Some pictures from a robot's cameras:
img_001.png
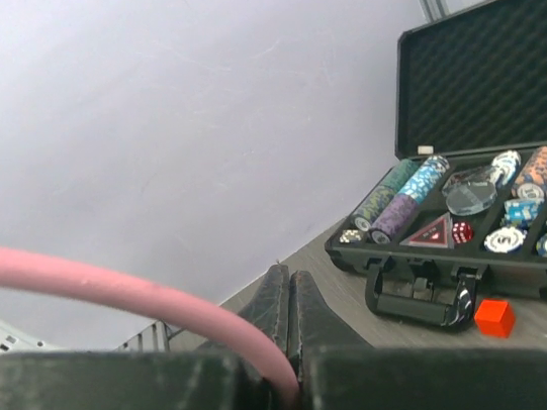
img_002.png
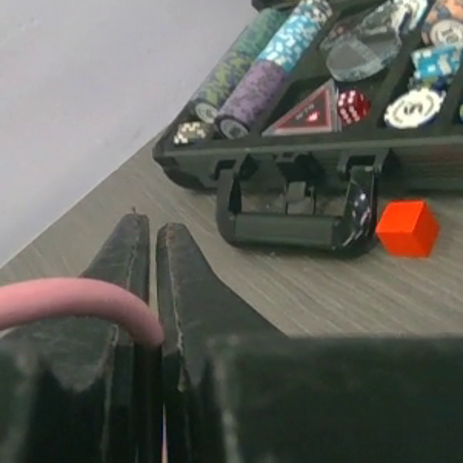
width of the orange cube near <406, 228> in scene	0.039 metres
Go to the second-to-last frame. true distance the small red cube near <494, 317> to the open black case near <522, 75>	0.349 metres
